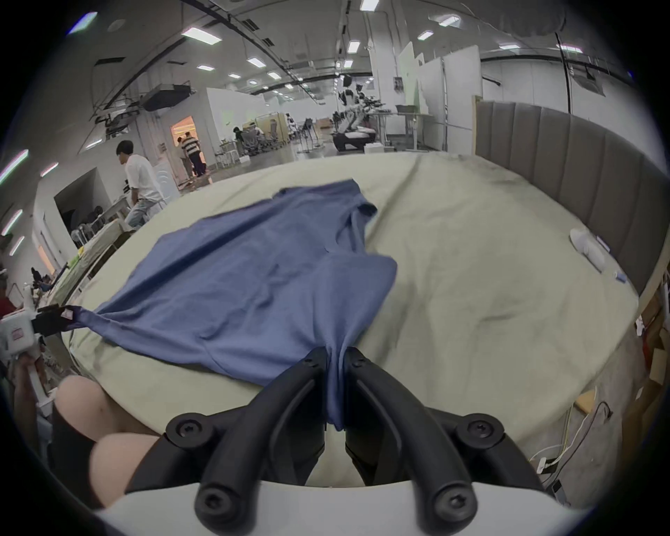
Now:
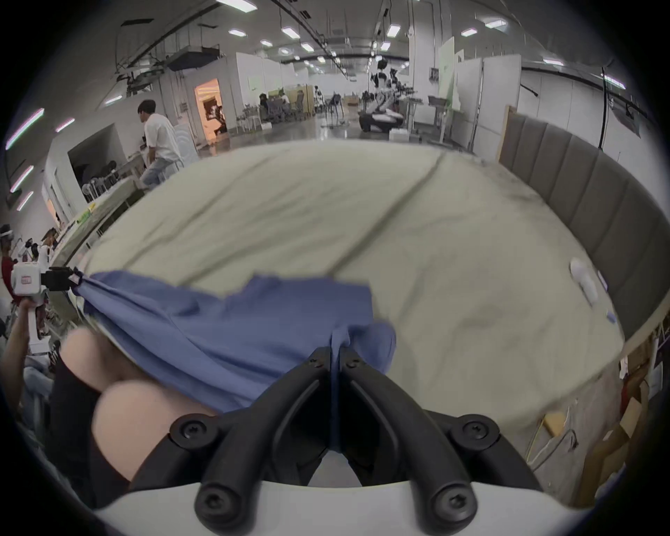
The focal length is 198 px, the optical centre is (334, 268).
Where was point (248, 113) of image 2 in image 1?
[225, 148]
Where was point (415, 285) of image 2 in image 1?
[422, 285]
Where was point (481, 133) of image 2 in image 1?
[452, 132]
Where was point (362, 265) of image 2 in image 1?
hidden
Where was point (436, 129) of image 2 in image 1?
[409, 138]
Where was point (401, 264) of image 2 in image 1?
[402, 266]
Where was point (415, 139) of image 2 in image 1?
[390, 150]
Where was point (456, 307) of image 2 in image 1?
[471, 300]
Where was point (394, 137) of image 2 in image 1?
[370, 151]
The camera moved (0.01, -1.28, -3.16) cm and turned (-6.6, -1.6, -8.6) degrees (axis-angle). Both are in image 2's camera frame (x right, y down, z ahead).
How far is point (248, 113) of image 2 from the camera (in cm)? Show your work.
Match in image 1: (225, 148)
Lens distortion: too large to triangulate
Depth ≈ 488.1 cm
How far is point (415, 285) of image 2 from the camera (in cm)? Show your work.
Match in image 1: (422, 285)
Lens distortion: small
With the camera's turn undone = (422, 285) rotated by (6.6, 1.6, 8.6) degrees = (426, 276)
Parallax in x = 426 - 415 = 11 px
Pixels from centre = 426 - 334 = 92 px
Depth = (focal length · move right - pixels from centre · move ahead) / parallax = (198 · 0.01 - 92 · (-3.16)) / 11 = (1.98 - (-290.72)) / 11 = 292.7 / 11 = 26.6 cm
